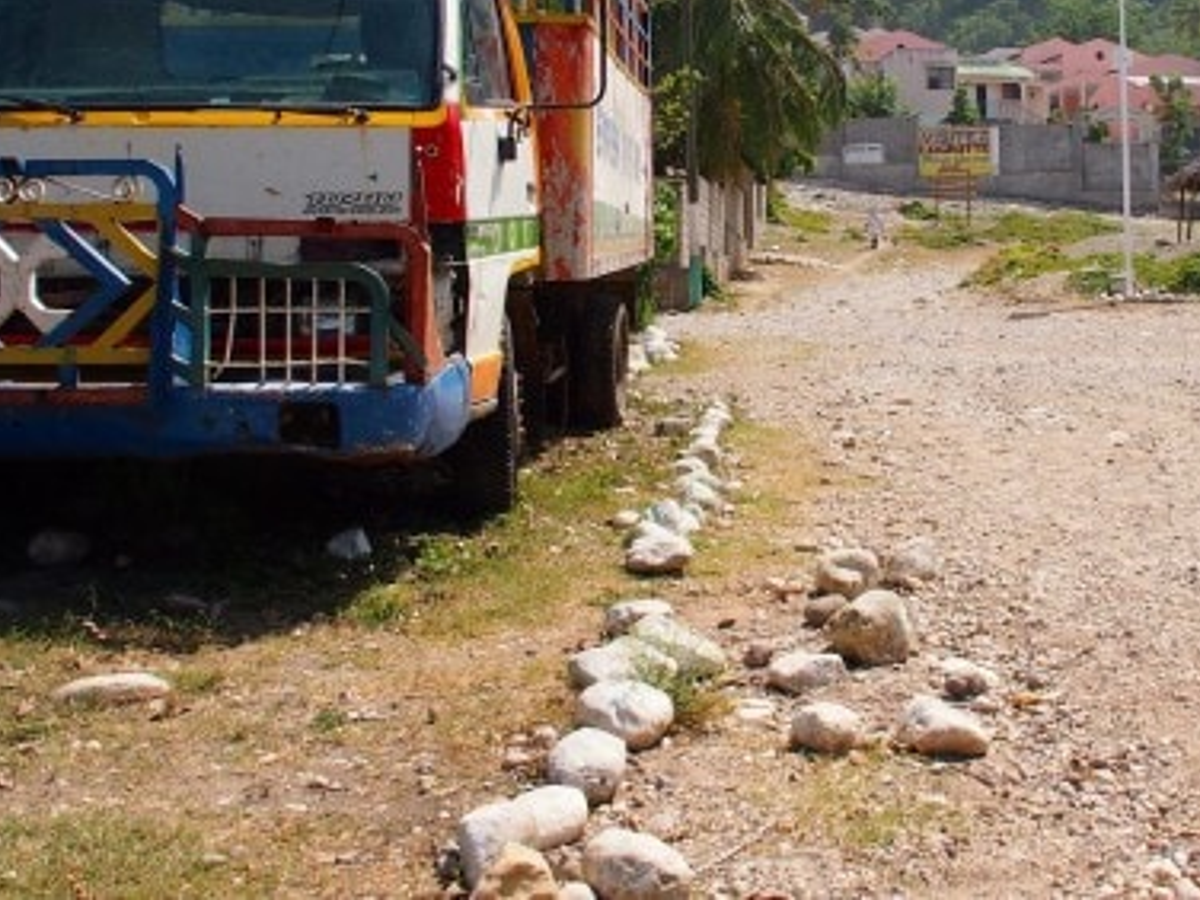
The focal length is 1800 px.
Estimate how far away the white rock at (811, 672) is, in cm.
502.7
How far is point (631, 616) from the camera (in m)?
5.50
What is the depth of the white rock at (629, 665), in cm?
485.5
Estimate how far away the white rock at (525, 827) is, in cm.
368.4
